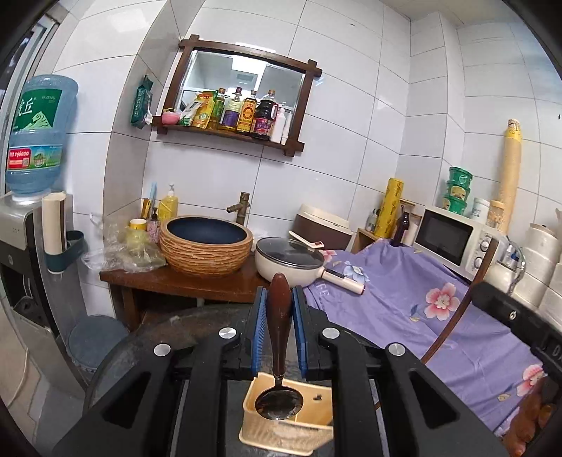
(1) Work out how far point [304, 258] is from the camera's viewpoint. [millimetres] No need to be exact. Don't use digits.
Solution: Eight hundred thirty-eight millimetres.
(2) Tell me the distance between the camera and the microwave near [453, 241]. [millimetres] No need to be exact. Don't use digits.
Solution: Seven hundred fifty-three millimetres.
(3) Could you work out the distance between the lidded cream pan near [292, 262] and the microwave near [453, 241], in millimetres? No need to be exact. Don't use digits.
Solution: Seven hundred fifty-three millimetres.
(4) The lidded cream pan near [292, 262] or point [415, 210]: which one is farther away from the camera?
Solution: Point [415, 210].
(5) For this image, determine the depth of point [233, 194]. [millimetres] No need to be exact. Don't use digits.
Solution: One thousand seventy-six millimetres.
(6) Estimate depth: point [103, 192]. [millimetres] No need to be exact. Don't use digits.
Solution: Five hundred forty-nine millimetres.
(7) camera to the woven basin near [206, 244] distance pls
[millimetres] No need to be exact. Don't use digits.
Solution: Six hundred ninety millimetres.
